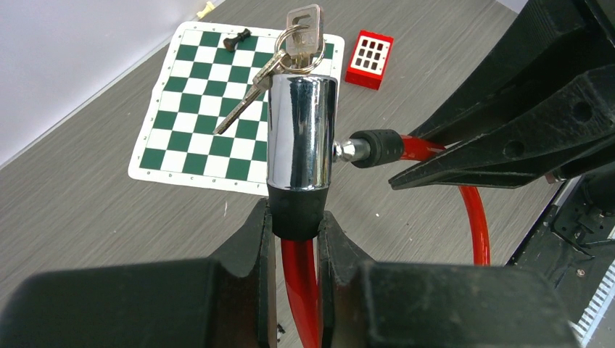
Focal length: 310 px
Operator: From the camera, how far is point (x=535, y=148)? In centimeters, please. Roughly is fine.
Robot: ~13 cm
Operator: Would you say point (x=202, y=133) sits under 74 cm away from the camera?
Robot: yes
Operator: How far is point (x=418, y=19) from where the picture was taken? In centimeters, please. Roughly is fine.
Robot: ~63 cm
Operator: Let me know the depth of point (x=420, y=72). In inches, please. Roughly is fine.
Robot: ~23 in
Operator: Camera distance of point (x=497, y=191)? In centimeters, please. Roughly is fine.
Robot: ~51 cm
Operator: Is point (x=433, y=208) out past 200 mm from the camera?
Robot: yes
